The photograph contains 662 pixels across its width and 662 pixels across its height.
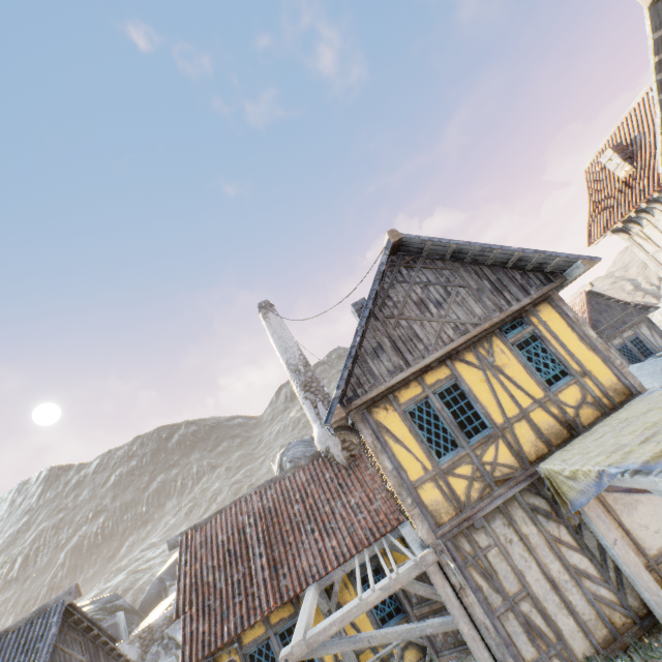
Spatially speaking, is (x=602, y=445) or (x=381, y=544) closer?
(x=602, y=445)

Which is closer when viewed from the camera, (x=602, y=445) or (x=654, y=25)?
(x=602, y=445)

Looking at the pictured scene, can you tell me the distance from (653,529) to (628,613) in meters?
1.60

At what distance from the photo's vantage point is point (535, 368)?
755cm

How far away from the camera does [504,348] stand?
775 cm

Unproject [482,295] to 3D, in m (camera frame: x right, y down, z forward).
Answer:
(3.64, -0.86, 7.96)

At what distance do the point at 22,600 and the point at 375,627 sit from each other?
9808 cm

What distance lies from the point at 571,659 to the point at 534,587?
1116 mm

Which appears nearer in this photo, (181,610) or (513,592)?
(513,592)

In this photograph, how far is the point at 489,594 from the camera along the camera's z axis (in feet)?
20.3

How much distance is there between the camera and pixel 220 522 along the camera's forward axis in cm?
1105

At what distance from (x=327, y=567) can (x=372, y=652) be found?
222cm

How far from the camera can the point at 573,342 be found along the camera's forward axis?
7711mm

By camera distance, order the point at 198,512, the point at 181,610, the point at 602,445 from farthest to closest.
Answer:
the point at 198,512 > the point at 181,610 > the point at 602,445

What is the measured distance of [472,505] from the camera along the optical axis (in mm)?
6652

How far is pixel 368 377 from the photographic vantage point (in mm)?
7402

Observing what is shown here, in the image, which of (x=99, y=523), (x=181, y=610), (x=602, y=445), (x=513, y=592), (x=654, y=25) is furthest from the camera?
(x=99, y=523)

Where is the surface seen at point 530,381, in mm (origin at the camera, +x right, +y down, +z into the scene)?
(4486, 1130, 7457)

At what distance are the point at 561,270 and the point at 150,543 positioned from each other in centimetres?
7937

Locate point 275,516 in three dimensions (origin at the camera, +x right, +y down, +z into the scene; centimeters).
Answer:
(-177, 595, 1060)

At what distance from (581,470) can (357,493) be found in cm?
639

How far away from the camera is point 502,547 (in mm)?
6387

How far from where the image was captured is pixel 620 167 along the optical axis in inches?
462
